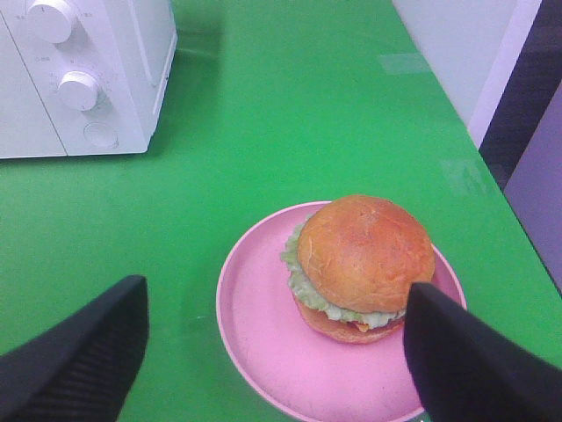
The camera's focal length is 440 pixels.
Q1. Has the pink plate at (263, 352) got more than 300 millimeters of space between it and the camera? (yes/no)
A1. yes

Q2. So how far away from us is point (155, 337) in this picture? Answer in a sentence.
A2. The distance from the camera to point (155, 337) comes out to 375 millimeters.

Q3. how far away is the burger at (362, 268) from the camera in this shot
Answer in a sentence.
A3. The burger at (362, 268) sits 312 millimeters from the camera.

